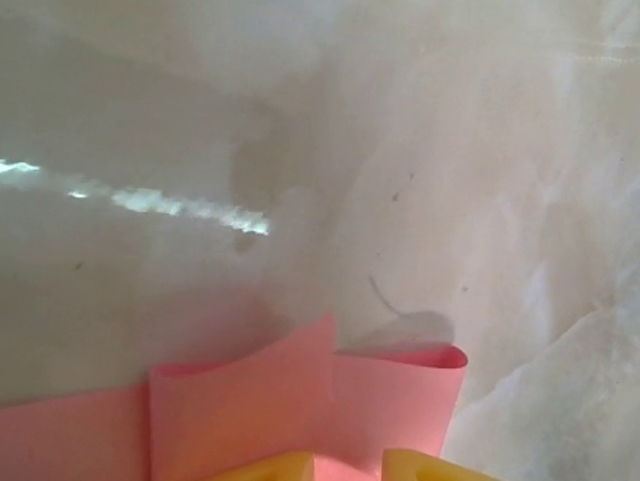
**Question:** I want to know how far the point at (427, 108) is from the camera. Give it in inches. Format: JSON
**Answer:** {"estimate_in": 3.4}

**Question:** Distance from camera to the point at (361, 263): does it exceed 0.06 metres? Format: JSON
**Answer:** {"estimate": true}

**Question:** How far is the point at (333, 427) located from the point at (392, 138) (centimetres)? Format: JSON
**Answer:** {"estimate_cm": 4.6}

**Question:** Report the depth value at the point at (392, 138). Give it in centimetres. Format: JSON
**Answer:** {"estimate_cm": 8.4}

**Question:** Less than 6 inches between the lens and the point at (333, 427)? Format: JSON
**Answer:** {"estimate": true}

